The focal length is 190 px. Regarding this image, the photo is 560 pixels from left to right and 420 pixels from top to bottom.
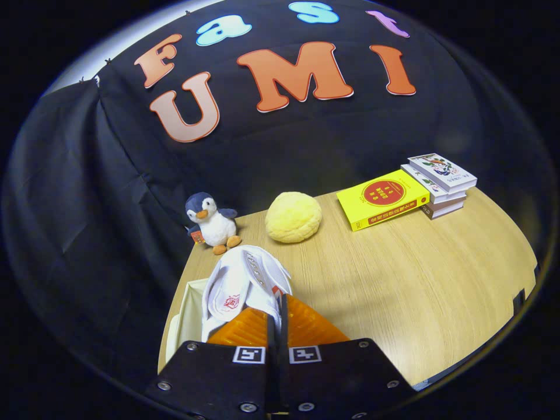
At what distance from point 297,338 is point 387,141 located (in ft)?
2.58

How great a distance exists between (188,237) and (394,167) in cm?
108.1

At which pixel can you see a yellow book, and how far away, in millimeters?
(382, 199), 511 millimeters

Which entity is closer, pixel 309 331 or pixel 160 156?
pixel 309 331

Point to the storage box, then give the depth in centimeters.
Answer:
(184,317), 24.1 centimeters

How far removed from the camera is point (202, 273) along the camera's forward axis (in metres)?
0.54

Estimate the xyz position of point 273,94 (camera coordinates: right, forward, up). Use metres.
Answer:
(-0.019, 0.548, 0.458)

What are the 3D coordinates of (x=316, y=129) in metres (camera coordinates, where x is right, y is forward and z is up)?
(0.132, 0.626, 0.335)

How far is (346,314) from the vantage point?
320mm

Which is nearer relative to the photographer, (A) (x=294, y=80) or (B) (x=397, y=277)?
(B) (x=397, y=277)

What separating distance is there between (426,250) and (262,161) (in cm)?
64.8

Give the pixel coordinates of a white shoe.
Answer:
[238,283]

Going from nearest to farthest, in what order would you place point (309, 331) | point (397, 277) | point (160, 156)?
point (309, 331), point (397, 277), point (160, 156)

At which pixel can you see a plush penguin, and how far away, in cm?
(213, 221), 56.5 cm

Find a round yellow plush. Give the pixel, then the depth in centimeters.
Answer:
(293, 217), 49.5 centimeters

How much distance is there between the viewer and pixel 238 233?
66.0 centimetres

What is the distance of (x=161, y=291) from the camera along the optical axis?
0.77 meters

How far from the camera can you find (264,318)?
10.4cm

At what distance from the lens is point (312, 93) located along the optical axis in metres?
0.54

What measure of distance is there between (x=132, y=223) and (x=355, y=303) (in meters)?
0.95

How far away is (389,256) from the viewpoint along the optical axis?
0.40 metres

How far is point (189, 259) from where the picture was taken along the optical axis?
61.7 cm

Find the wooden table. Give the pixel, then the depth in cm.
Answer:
(422,280), 31.3 cm
